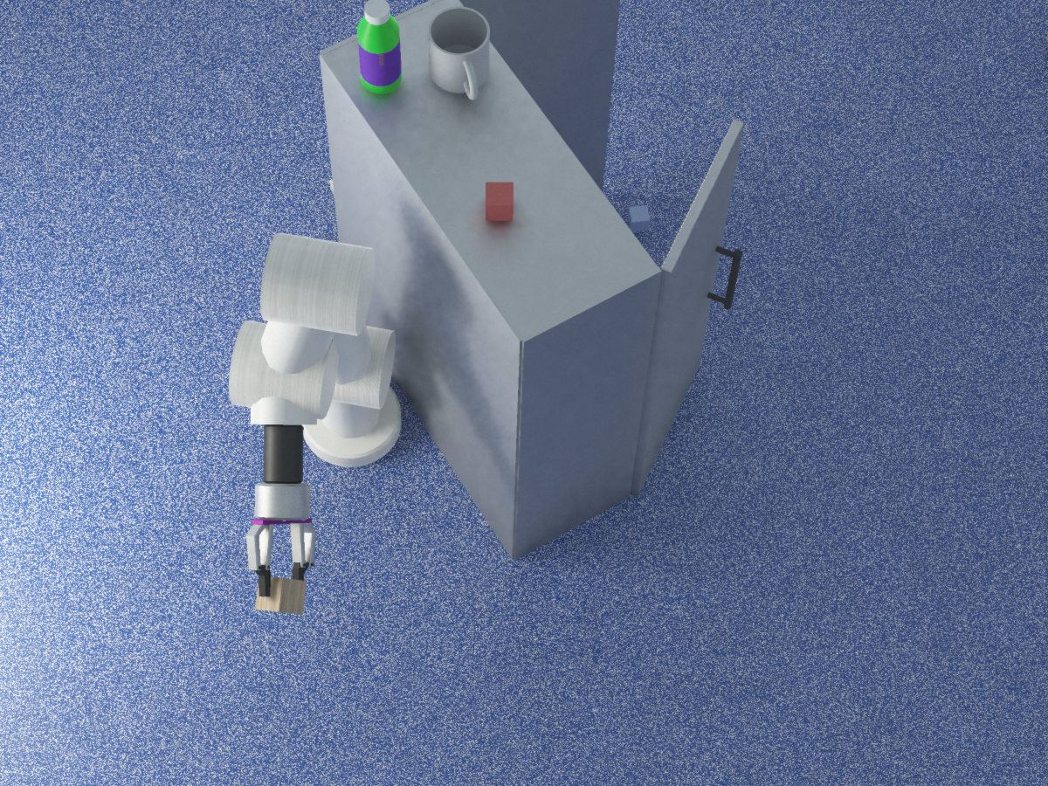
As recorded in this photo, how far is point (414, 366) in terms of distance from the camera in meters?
3.016

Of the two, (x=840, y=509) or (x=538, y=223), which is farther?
(x=840, y=509)

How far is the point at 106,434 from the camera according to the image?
311.7cm

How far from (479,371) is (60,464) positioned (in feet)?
2.378

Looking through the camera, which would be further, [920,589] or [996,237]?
[996,237]

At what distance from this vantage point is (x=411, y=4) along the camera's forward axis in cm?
350.6

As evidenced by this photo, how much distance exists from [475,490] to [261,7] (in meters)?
0.961

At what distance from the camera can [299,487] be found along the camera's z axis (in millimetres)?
2744

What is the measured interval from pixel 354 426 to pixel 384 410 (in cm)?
7.1

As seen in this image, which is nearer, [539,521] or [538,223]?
[538,223]

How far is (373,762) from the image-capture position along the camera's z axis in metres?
2.887

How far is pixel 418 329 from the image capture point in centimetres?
289.6

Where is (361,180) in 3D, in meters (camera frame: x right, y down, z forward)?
(-0.212, -0.277, 2.799)

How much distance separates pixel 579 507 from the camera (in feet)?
9.873

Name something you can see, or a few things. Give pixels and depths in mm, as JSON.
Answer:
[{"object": "bottle", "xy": [379, 48], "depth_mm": 2585}, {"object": "mug", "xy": [459, 50], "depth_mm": 2694}]

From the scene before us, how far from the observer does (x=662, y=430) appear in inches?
120.41

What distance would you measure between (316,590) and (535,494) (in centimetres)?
35.7

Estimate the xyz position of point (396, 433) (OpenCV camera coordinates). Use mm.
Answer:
(-183, 59, 3102)
